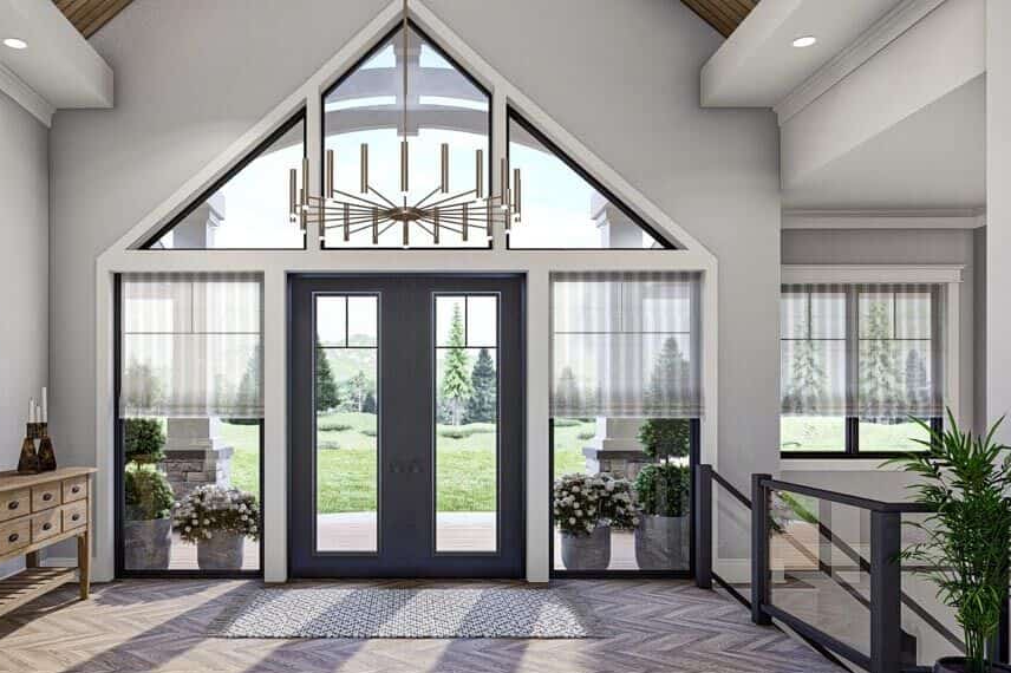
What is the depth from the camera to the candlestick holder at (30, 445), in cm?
525.4
